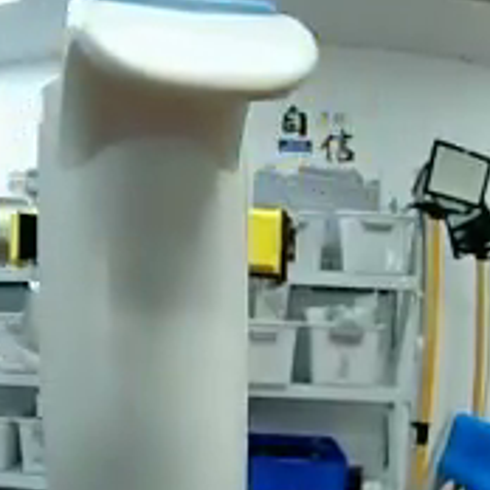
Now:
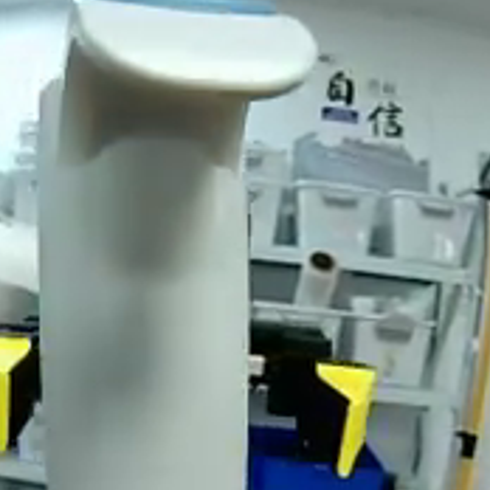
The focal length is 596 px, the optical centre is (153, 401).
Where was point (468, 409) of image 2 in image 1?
[420, 402]
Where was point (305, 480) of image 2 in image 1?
[271, 474]
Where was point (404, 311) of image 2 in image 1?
[351, 317]
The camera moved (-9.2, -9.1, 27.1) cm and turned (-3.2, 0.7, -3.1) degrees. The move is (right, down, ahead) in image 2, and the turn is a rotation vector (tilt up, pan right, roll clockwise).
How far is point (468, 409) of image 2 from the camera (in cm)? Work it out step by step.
In image 1: (420, 402)
Lens distortion: too large to triangulate
Estimated depth ≈ 176.1 cm
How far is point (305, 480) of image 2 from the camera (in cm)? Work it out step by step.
In image 1: (271, 474)
Lens distortion: small
Without the rotation = (271, 474) rotated by (3.2, -0.7, 3.1) degrees = (260, 446)
Parallax in x = 260 - 305 = -45 px
Pixels from centre = 260 - 153 = 107 px
Depth = (focal length * move right - pixels from centre * move ahead) / parallax = (596 * (-9.2) - 107 * 27.1) / (-45) = (-5483.2 - 2899.7) / (-45) = -8382.9 / (-45) = 186.3 cm
